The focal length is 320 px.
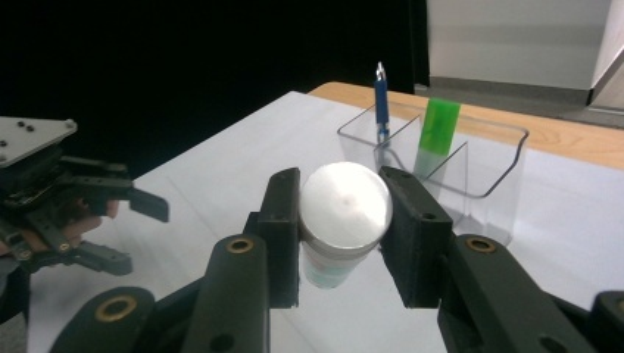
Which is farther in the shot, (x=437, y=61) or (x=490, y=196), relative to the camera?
(x=437, y=61)

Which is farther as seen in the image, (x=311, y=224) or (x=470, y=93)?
(x=470, y=93)

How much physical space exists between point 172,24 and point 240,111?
390 mm

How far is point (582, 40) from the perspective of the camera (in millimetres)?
1273

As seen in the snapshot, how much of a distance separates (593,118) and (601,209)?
1.426 meters

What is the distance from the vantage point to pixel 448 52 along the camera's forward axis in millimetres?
1710

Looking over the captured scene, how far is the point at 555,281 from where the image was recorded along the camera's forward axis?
0.225 meters

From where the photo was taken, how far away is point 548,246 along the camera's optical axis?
9.73 inches

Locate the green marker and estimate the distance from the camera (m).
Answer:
(440, 124), 0.241 m

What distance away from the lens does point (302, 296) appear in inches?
10.70

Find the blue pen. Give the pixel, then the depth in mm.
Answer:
[381,99], 283 mm

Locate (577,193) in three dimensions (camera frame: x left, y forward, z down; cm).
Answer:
(-23.4, 27.9, 1.5)

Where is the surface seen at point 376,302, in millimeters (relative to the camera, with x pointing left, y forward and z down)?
(-50, 249, 99)

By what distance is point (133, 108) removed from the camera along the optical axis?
105.9 cm

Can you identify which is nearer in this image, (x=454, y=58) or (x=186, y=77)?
(x=186, y=77)

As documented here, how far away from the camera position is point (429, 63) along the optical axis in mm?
1820

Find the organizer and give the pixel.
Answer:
(507, 156)

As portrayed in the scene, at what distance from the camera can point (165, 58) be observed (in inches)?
42.27

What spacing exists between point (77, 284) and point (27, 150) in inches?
7.64

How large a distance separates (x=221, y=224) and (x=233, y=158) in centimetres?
14.8
